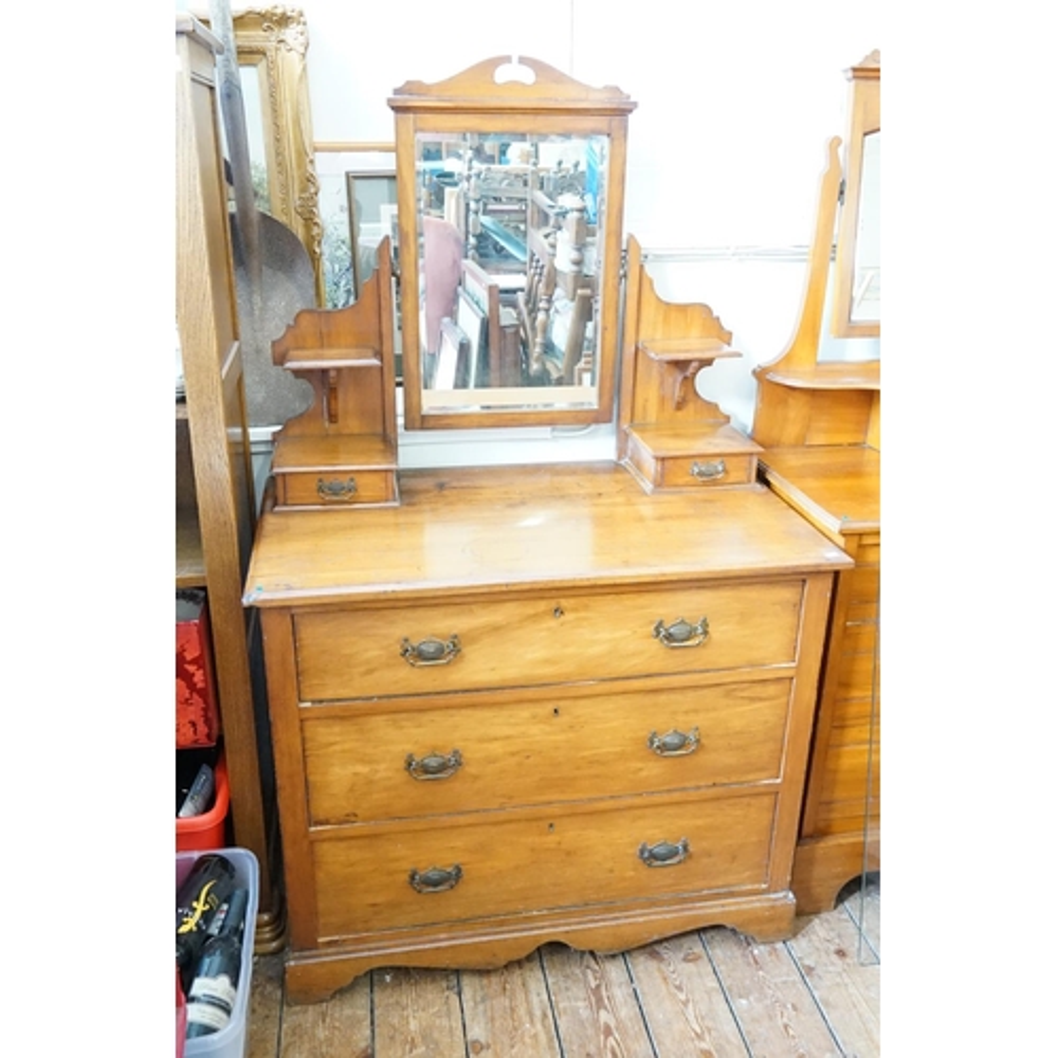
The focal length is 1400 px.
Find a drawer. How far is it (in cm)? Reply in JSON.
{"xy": [544, 637], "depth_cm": 252.2}
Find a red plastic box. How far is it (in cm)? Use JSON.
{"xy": [195, 673], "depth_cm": 262.6}
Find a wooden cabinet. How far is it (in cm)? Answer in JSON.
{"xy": [214, 447], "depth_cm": 246.8}
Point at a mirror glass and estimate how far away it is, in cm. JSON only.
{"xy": [508, 269], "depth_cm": 271.3}
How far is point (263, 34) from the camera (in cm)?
258.4
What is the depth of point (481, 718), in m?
2.562
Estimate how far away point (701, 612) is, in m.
2.567
